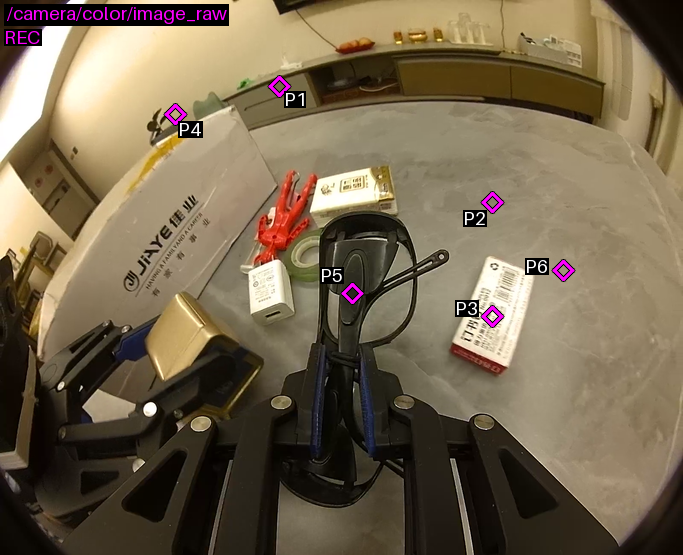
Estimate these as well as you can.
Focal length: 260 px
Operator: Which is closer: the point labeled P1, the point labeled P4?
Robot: point labeled P1
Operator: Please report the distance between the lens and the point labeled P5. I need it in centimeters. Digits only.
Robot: 11.6
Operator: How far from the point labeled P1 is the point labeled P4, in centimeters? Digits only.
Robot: 139.2
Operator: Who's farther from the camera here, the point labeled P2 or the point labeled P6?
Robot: point labeled P2
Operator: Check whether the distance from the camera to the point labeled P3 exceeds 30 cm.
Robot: No
